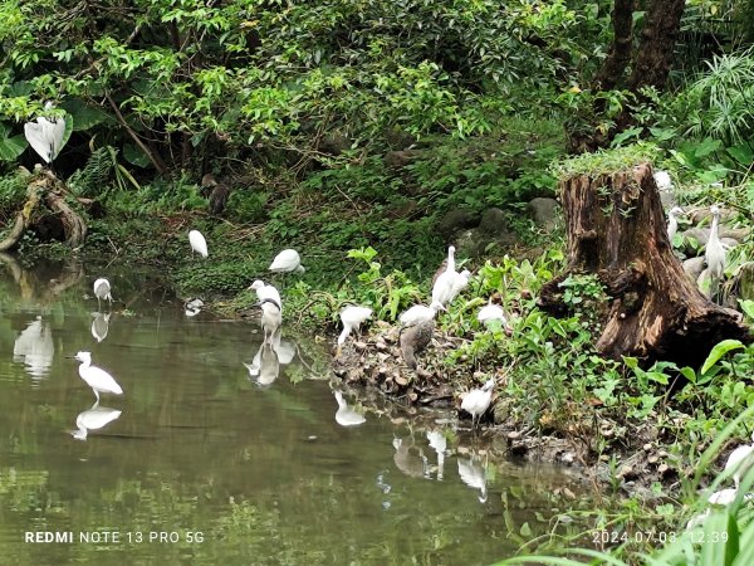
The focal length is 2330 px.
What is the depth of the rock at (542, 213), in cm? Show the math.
Opposite edges: (546, 197), (547, 230)
True size: about 28.6 cm
Size in the image = sqrt((547 - 546)^2 + (230 - 197)^2) = 33 px
Distance from the camera = focal length * true size / size in the image = 2330 * 28.6 / 33 = 2019.3 cm
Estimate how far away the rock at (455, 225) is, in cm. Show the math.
Opposite edges: (441, 235), (478, 212)
True size: about 39.8 cm
Size in the image = sqrt((478 - 441)^2 + (235 - 212)^2) = 44 px
Distance from the camera = focal length * true size / size in the image = 2330 * 39.8 / 44 = 2107.6 cm
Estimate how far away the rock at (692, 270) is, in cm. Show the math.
Opposite edges: (694, 257), (694, 282)
True size: about 16.0 cm
Size in the image = 282 - 257 = 25 px
Distance from the camera = focal length * true size / size in the image = 2330 * 16.0 / 25 = 1491.2 cm
